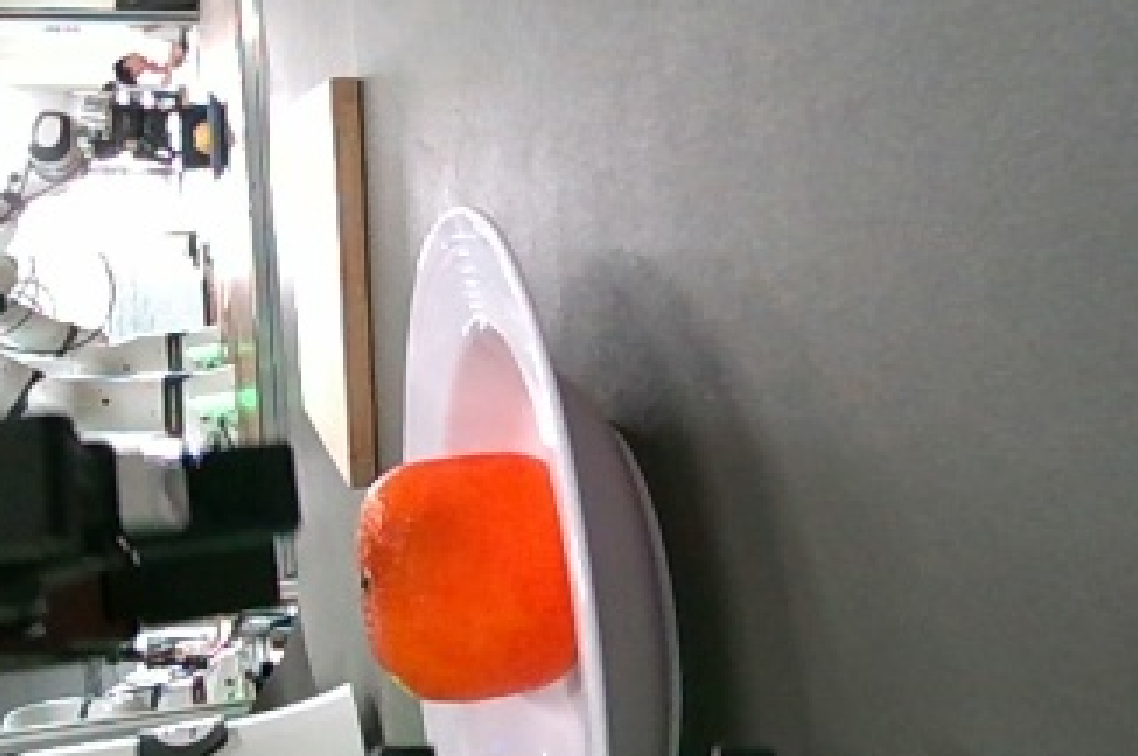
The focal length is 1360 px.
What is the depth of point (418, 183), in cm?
59.1
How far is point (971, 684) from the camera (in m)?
0.19
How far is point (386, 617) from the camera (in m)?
0.33
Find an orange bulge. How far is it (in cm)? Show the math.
Position in the image: (460, 544)
Edge pixels: (448, 456), (480, 699)
Span in the image = √((480 - 448)² + (699 - 456)²) = 245 px
Actual span ≈ 6.1 cm
Distance = focal length · actual span / span in the image = 1360 · 6.1 / 245 = 33.9 cm
